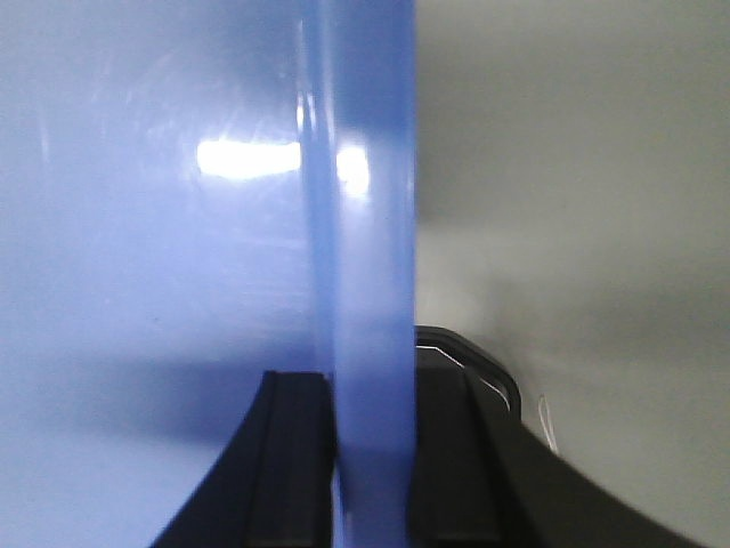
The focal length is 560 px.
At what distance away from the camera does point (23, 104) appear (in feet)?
0.424

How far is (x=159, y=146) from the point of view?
0.126 meters

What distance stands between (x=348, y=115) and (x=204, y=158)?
5.3cm

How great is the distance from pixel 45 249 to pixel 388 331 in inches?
3.59

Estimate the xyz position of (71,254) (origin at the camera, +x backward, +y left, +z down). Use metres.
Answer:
(-0.134, 0.069, 0.000)

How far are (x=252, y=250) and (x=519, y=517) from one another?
0.270 ft

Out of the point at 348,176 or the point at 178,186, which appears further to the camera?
the point at 178,186

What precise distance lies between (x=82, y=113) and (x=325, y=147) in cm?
5.5

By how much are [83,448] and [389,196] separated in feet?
0.375

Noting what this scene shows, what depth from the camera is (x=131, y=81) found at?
0.123 m

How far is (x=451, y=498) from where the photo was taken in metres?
0.081

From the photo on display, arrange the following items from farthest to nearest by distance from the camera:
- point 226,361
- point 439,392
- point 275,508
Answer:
point 226,361 → point 439,392 → point 275,508

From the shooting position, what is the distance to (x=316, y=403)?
0.096 m

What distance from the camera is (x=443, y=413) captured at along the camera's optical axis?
0.096 m

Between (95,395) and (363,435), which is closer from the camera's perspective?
(363,435)

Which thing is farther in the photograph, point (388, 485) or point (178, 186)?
point (178, 186)

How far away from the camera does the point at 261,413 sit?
0.094m

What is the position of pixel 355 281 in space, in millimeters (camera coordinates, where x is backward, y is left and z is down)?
(-92, 1, 4)

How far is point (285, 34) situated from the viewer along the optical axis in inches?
5.00

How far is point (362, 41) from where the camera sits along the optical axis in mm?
82

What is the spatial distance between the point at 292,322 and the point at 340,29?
0.075 m

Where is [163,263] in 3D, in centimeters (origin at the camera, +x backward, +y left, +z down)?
(-13.2, 4.7, 0.2)

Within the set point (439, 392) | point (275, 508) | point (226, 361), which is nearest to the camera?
point (275, 508)
